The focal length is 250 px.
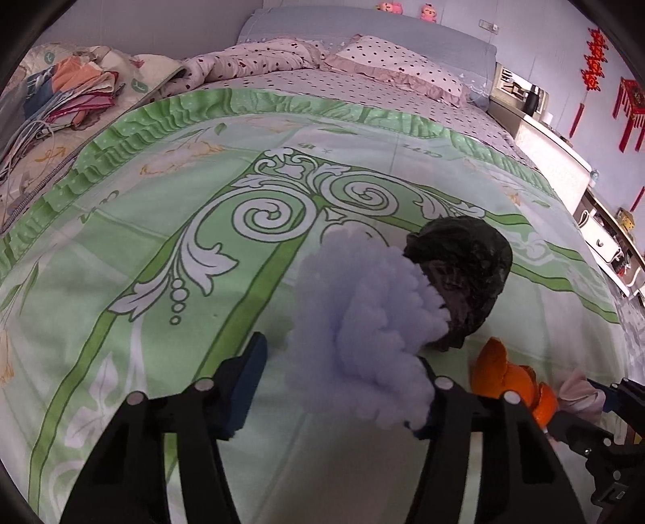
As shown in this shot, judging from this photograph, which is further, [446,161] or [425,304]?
[446,161]

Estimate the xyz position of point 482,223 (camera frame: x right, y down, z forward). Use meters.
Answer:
(0.092, -0.030, 0.120)

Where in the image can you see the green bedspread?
(161, 250)

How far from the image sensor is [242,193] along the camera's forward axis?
210 mm

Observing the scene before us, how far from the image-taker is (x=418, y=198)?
23.3cm

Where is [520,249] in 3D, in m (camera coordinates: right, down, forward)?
(0.210, -0.027, 0.200)

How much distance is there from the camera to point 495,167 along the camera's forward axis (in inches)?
13.24

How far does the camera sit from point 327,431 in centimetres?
10.1

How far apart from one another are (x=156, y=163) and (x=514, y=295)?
420 mm

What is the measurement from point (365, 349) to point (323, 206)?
0.150 meters

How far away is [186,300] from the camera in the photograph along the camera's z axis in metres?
0.137

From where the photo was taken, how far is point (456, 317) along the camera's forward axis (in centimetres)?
11.1

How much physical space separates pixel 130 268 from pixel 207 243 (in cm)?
6.7

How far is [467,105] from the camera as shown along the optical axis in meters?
0.934

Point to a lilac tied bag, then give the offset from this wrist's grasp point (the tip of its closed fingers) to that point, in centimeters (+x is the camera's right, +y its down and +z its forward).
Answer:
[363,323], offset (1.5, -1.8, -4.6)

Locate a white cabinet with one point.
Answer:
[552,157]

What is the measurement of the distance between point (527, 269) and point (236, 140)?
38.4 centimetres

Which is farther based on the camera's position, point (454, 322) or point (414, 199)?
point (414, 199)

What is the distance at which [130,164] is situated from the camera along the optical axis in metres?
0.244
